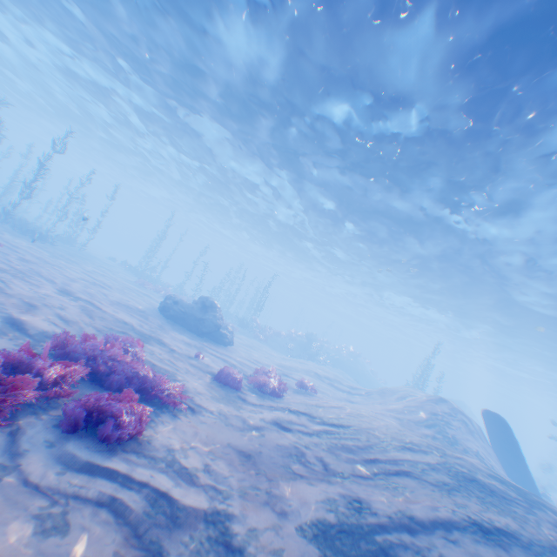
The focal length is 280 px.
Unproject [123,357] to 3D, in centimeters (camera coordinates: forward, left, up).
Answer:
(661, 368, -187)

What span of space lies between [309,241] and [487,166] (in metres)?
21.2

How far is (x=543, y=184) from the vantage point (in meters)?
11.3

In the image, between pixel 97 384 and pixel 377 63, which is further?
pixel 377 63

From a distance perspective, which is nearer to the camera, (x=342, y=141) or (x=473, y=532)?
(x=473, y=532)

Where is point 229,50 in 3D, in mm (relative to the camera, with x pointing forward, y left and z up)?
(12680, 2239, 10401)

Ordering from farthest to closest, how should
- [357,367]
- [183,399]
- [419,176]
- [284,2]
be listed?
[357,367] > [419,176] > [284,2] > [183,399]

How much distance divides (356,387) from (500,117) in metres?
17.0

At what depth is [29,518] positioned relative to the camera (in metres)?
2.79

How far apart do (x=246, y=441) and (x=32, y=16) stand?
27.5 m

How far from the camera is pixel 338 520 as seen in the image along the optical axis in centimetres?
437

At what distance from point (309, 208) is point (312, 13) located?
49.0 feet

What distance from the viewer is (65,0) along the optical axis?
48.7 ft

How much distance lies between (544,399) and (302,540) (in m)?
69.7

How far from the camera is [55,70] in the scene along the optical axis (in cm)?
2306

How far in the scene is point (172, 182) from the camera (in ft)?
121

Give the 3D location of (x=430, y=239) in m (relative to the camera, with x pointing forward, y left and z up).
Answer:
(19.36, -10.56, 2.69)

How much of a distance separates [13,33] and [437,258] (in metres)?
36.1

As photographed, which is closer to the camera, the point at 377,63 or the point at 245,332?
the point at 377,63

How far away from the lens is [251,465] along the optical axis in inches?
212

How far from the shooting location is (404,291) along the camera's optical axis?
3272cm

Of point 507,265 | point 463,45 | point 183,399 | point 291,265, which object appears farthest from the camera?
point 291,265

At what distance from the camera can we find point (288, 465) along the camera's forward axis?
18.6ft
